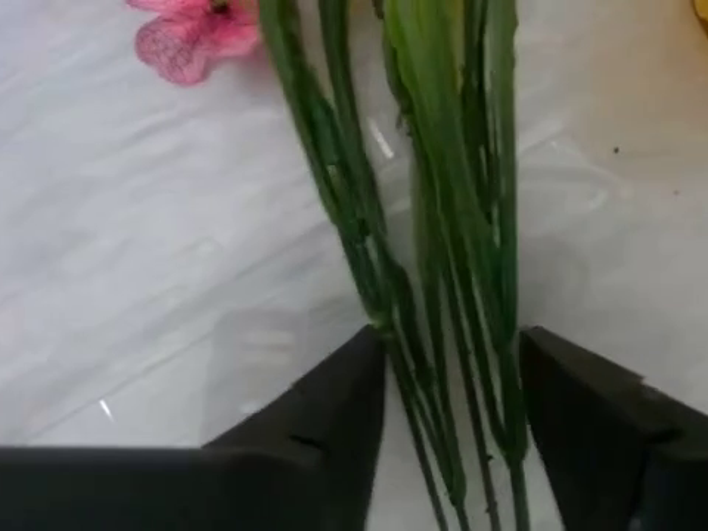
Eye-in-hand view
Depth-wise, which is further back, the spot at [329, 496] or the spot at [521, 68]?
The spot at [521, 68]

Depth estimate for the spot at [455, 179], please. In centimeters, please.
10.5 centimeters

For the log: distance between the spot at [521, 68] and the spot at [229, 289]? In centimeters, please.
8.6 centimeters

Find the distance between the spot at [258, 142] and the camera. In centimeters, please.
11.7 centimeters

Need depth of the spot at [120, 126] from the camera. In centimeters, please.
12.1 centimeters

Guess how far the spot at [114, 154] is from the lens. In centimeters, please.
12.1 centimeters

